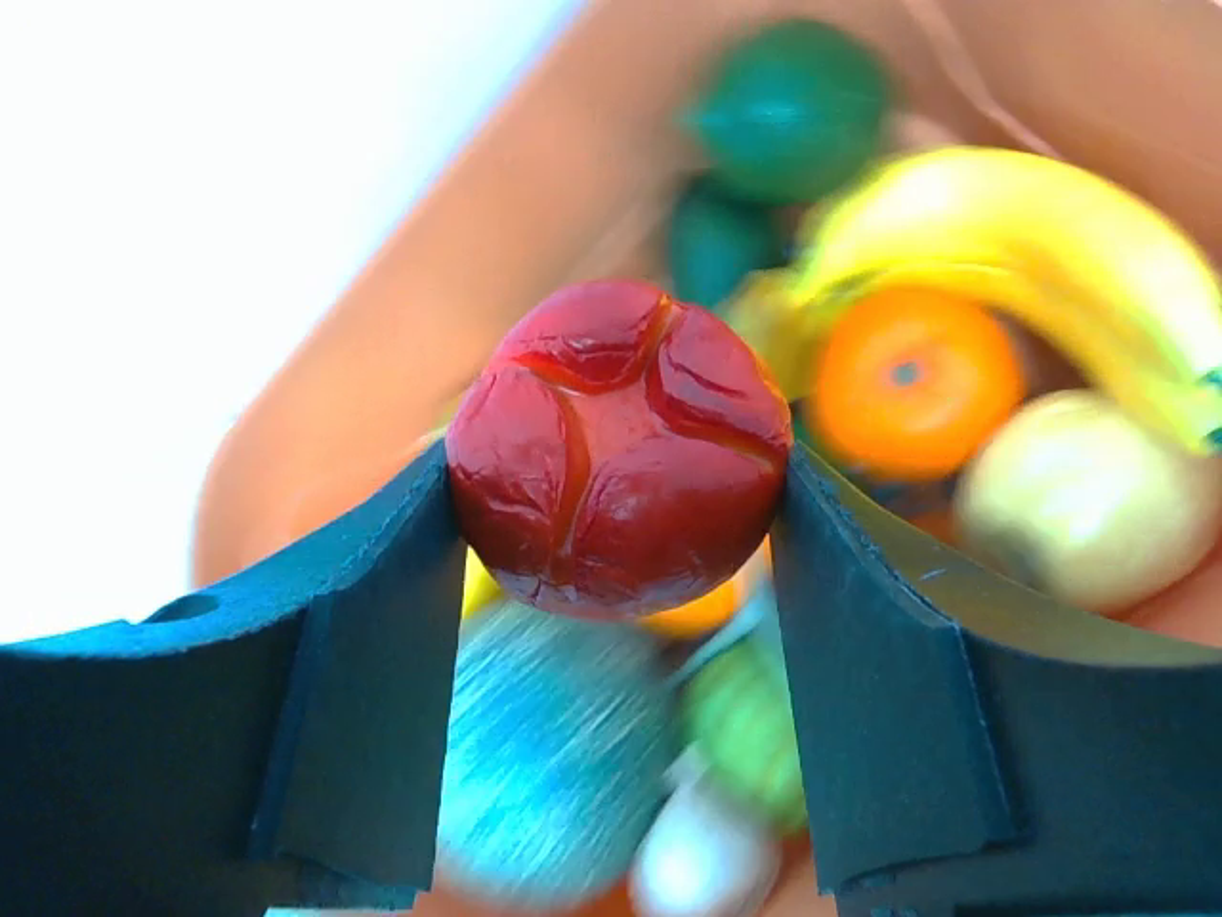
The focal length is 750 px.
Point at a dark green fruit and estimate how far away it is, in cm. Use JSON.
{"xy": [787, 115], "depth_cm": 26.7}
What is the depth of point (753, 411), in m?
0.126
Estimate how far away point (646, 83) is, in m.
0.278
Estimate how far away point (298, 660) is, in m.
0.072
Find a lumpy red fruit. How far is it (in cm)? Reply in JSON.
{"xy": [621, 438], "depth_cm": 12.1}
